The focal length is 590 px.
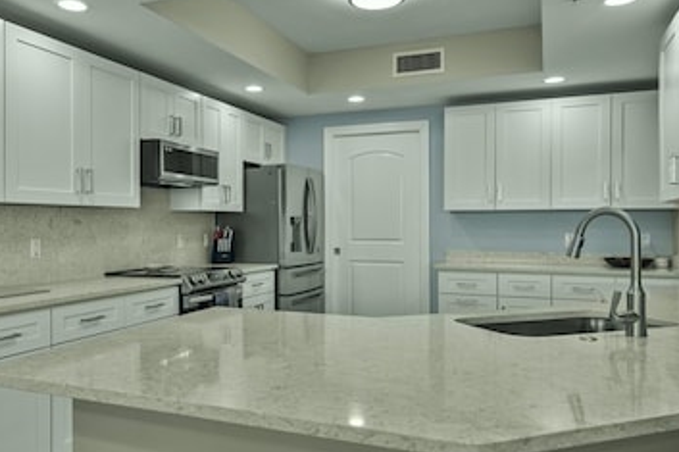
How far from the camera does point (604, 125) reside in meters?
4.71

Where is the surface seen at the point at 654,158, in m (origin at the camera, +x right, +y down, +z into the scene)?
(2.33, -0.49, 4.58)

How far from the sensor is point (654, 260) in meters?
4.69

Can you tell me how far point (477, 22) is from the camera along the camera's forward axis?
13.9ft

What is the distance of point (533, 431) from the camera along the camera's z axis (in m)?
0.93

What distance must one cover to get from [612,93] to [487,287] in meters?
1.79

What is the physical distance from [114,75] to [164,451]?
2.76m

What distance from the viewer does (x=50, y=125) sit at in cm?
304

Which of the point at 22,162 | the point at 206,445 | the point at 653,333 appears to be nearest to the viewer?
the point at 206,445

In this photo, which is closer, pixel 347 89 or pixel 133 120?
pixel 133 120

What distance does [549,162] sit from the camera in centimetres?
485

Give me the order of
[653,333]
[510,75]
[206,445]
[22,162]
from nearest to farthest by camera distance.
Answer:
[206,445] < [653,333] < [22,162] < [510,75]

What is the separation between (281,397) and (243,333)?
67 centimetres

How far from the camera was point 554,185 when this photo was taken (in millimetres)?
4831

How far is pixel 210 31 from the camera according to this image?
11.5 ft

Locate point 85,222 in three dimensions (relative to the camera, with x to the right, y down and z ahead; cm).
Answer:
(-163, -2, 365)

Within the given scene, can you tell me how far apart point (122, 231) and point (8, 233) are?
3.05 feet

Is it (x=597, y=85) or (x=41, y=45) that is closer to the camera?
(x=41, y=45)

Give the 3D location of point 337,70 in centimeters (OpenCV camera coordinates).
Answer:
(-3, -126, 484)

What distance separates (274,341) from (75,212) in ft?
8.04

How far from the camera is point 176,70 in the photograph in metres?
4.07

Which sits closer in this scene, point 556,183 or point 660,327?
point 660,327

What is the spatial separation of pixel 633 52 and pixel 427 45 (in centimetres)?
141
